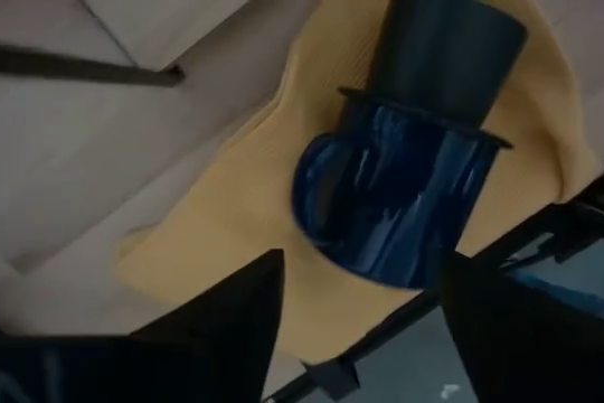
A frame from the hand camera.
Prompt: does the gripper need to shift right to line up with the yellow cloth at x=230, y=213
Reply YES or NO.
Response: NO

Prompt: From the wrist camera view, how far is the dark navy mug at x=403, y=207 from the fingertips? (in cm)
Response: 9.0 centimeters

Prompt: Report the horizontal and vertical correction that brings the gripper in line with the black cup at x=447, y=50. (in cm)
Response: right 5.0 centimeters and up 6.7 centimeters

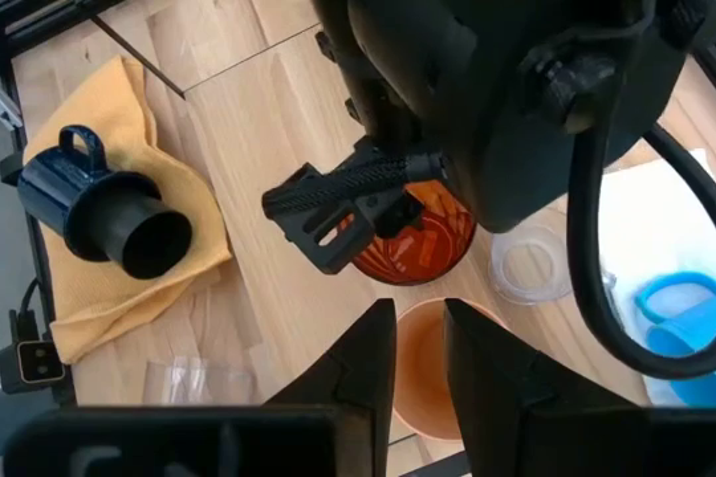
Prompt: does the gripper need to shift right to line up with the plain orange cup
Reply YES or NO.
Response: YES

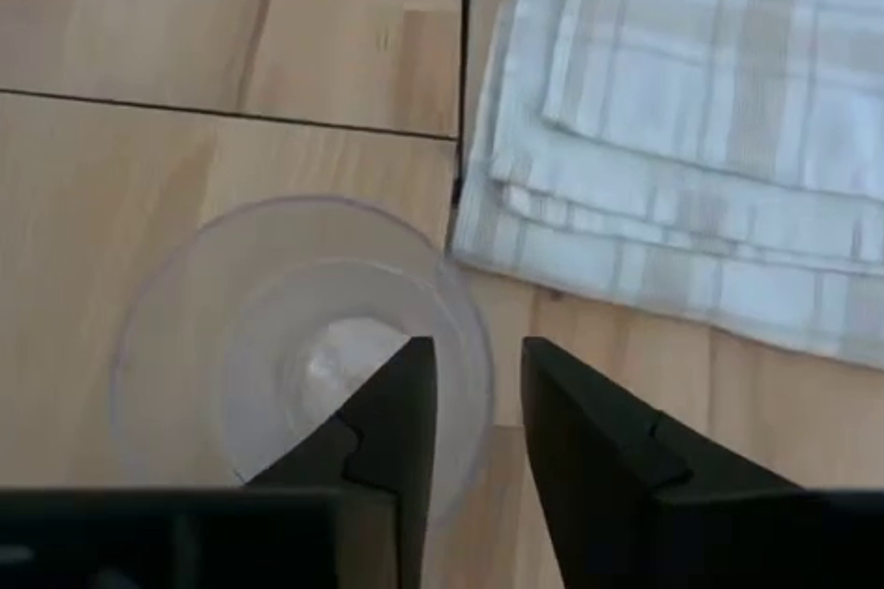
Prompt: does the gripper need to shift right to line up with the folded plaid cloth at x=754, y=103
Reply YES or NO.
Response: YES

